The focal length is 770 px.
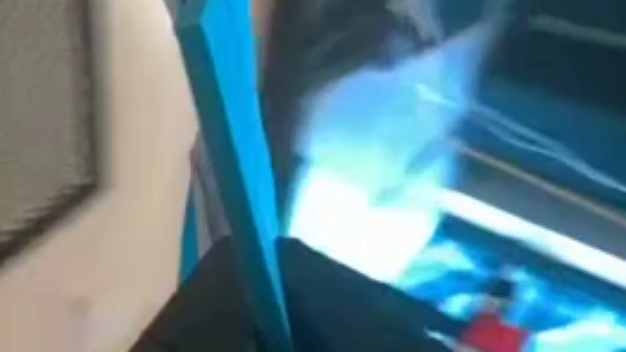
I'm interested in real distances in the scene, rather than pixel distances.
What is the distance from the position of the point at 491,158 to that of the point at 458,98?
648 millimetres

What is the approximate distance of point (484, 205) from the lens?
4.953 m

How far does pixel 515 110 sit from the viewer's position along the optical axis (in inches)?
178.99

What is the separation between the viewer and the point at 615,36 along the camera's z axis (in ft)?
13.352

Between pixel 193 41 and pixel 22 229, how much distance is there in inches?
3.94

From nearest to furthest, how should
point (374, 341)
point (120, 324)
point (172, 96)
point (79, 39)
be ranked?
1. point (374, 341)
2. point (79, 39)
3. point (172, 96)
4. point (120, 324)

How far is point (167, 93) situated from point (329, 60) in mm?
81

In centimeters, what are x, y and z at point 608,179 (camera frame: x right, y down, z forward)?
(156.1, 1.4, 453.2)

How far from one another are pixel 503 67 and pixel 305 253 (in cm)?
450.9

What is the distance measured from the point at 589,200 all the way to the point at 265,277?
4818 mm

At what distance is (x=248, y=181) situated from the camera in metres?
0.082

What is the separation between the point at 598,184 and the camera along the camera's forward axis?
4.568 m

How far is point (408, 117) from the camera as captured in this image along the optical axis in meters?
3.645

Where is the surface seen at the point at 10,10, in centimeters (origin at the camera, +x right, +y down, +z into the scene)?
(-7.1, -3.9, 17.3)

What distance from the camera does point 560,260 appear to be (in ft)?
16.180

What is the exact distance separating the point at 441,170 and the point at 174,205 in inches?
170.56

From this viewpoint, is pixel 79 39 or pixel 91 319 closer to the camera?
pixel 79 39

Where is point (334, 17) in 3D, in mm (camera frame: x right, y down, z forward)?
(8, -69, 342)

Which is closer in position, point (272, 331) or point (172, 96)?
point (272, 331)

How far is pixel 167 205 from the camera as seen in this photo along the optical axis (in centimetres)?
31.7

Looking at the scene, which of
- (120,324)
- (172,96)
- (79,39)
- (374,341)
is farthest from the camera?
(120,324)

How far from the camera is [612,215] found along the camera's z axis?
4645 millimetres
